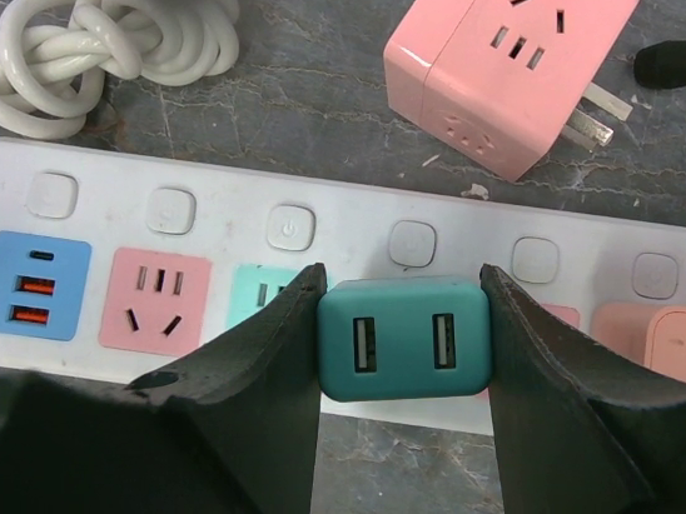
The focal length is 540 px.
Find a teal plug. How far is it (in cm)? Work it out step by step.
Position in the image: (404, 327)
Edges: (401, 279), (406, 398)
Size in the image = sqrt((406 - 401)^2 + (398 - 279)^2) = 119 px
True size: about 2.6 cm
Depth = focal length * true size / size in the image = 540 * 2.6 / 119 = 11.8 cm
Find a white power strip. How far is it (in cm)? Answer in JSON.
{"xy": [117, 201], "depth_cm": 18.5}
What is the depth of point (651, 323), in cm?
14.1
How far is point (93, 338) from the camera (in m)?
0.180
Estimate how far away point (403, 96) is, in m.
0.190
